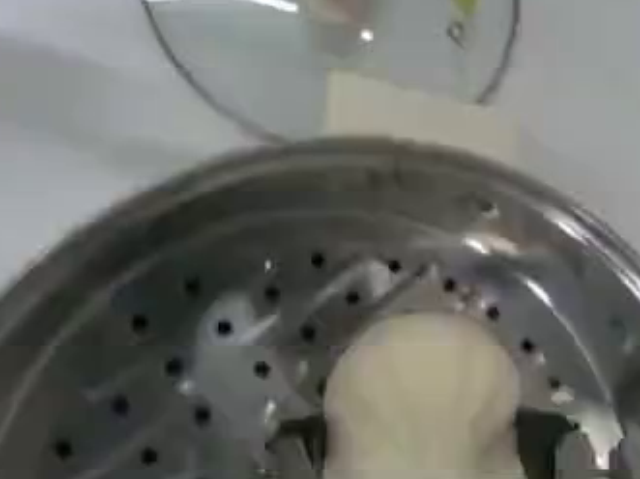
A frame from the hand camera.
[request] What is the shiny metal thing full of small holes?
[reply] A metal steamer tray
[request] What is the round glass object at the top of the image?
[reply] Lid
[request] At what distance from the camera does the bun at pixel (412,402) appear?
[reply] 18.0 centimetres.
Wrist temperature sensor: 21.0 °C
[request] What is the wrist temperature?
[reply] The wrist temperature is 21.0 °C.
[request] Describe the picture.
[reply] A pale, rounded bun-like object sits between dark gripper fingers over a shiny metal steamer tray with holes, with a clear glass lid on the white surface behind it.
[request] the depth at pixel (103,24)?
[reply] 45.1 centimetres.
